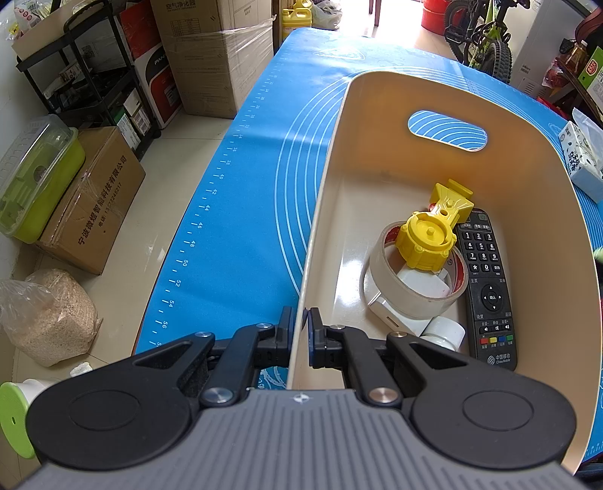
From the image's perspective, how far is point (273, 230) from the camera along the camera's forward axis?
251 mm

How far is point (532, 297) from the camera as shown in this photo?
183 mm

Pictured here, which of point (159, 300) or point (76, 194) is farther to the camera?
point (76, 194)

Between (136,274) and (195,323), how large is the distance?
0.604 metres

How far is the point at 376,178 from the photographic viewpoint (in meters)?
0.268

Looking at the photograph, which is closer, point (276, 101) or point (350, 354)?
point (350, 354)

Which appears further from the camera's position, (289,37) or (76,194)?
(76,194)

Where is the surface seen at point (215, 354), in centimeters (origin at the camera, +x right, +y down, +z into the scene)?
(-2.8, 3.4, 8.1)

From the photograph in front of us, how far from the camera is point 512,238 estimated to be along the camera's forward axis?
0.224 meters

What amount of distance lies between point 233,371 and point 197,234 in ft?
0.664

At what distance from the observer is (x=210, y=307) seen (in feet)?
0.726

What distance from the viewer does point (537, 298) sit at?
176 millimetres

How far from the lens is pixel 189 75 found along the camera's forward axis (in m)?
0.777

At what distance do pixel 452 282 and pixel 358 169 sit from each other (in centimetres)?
13.8

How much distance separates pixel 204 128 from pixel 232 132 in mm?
739

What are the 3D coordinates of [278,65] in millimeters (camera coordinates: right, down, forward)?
(-37, -280, 370)

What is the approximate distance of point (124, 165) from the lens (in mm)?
705

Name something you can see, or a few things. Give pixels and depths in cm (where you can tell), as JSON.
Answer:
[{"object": "black remote", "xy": [486, 287], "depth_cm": 20.9}, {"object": "blue mat", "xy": [241, 226], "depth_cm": 25.3}, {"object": "grain bag", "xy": [53, 317]}, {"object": "tape roll", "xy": [411, 287], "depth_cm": 19.8}, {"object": "cream bin", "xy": [377, 166], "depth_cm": 26.2}, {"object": "black trolley", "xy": [87, 87], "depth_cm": 56.3}]
